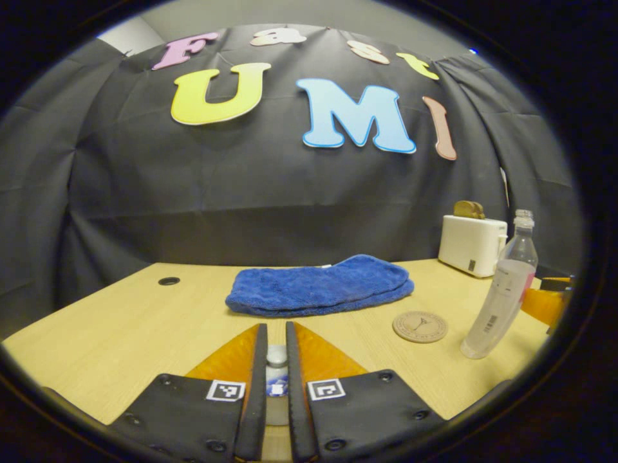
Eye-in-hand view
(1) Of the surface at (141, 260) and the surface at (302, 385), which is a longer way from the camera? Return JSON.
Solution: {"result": "surface at (141, 260)"}
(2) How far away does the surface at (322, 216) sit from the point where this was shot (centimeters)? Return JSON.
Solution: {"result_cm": 60.9}
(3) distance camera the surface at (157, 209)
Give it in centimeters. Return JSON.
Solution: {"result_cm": 51.2}
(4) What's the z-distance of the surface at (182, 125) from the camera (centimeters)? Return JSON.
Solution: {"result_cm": 48.5}
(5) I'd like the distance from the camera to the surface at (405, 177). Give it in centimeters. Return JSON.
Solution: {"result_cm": 61.7}
